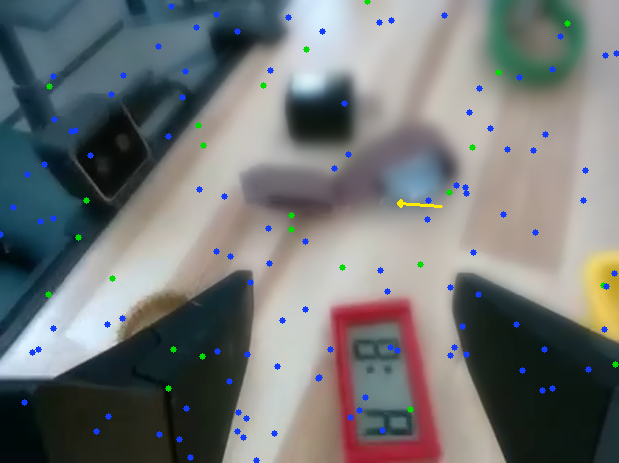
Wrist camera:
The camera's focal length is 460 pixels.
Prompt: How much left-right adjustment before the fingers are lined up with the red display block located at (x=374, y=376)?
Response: It's 0.014 meters right.

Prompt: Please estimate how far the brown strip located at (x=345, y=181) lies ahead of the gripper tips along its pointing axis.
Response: 0.135 meters along the approach axis.

